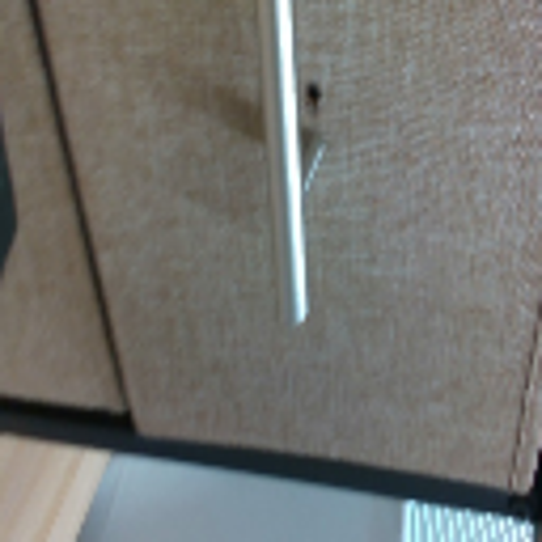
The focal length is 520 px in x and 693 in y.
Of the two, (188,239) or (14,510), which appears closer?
(188,239)

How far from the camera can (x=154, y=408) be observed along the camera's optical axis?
27.7 centimetres

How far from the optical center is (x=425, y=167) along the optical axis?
0.631ft

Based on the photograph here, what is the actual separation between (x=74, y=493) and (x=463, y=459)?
1.724 ft

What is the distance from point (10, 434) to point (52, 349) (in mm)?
62

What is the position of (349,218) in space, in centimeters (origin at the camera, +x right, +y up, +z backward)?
(3.1, 1.5, -20.8)

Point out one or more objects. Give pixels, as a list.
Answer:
- slim silvery drawer handle (285, 158)

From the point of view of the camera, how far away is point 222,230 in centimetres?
22.3

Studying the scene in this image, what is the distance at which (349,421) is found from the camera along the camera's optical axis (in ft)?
0.827

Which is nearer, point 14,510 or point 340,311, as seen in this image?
point 340,311

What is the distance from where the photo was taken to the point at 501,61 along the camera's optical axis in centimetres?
17.2

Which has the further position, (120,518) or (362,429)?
(120,518)

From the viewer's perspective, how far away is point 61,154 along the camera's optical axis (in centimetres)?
22.7

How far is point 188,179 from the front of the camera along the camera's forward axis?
216 mm

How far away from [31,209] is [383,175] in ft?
0.524

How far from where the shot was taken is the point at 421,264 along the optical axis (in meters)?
0.209

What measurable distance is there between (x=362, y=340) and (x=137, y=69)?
4.94 inches

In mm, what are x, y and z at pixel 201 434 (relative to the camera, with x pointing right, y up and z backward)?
(-37, -65, -278)
